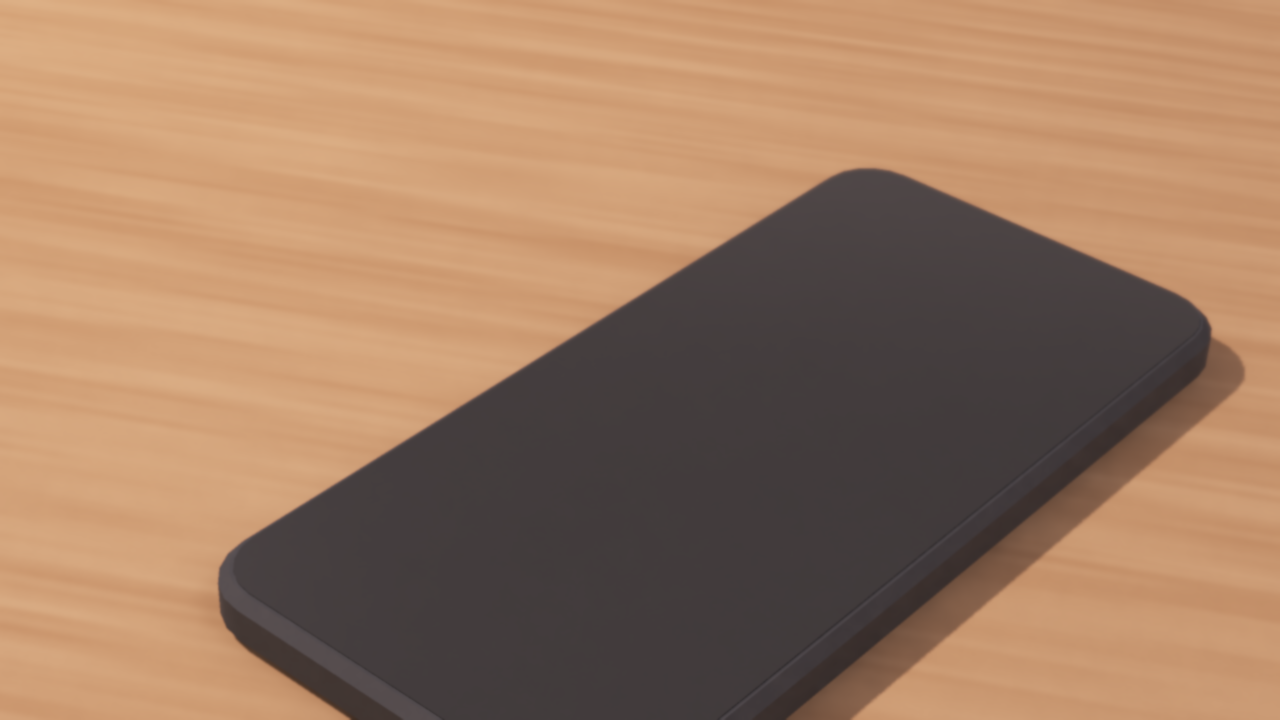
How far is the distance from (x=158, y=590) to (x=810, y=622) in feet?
0.280

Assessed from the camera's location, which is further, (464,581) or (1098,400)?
(1098,400)

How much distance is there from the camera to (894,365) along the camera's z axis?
14.29 inches

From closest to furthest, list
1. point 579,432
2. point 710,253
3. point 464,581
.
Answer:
point 464,581 → point 579,432 → point 710,253

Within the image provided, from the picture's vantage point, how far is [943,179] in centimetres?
42.2

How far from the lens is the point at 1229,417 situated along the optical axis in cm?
36.9

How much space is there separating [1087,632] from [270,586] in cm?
10.6

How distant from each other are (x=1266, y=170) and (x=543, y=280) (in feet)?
0.419

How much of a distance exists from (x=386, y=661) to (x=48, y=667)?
4.4 cm

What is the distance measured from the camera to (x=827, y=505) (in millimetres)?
336

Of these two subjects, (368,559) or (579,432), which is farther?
(579,432)

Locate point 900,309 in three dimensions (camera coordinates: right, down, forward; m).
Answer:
(0.039, -0.007, 0.375)

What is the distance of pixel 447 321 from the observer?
0.383m

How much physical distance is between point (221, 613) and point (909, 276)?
0.394 ft

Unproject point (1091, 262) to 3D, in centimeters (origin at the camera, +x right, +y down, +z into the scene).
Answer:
(6.9, -1.5, 38.7)

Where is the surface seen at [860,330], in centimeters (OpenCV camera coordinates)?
(3.2, -0.4, 37.0)

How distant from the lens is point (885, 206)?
0.399 metres

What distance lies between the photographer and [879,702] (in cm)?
31.7

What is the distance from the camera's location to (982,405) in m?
0.355

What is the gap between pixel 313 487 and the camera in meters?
0.349

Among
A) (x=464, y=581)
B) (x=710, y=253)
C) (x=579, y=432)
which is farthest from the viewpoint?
(x=710, y=253)

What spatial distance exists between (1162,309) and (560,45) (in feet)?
0.433

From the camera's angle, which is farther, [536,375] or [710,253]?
[710,253]
